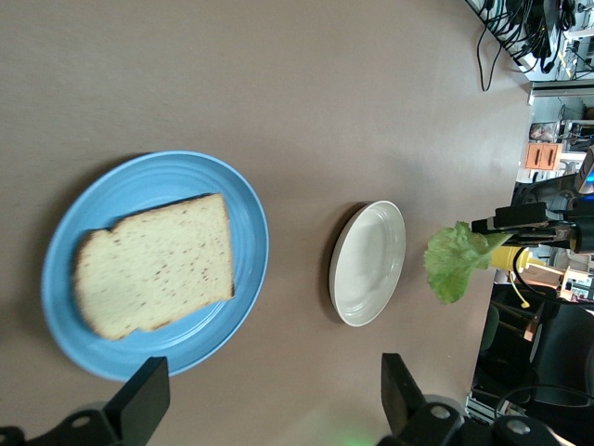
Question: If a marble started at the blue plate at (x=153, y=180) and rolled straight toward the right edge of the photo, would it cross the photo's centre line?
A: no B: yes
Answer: B

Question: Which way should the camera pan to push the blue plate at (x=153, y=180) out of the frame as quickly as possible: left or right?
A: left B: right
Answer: B

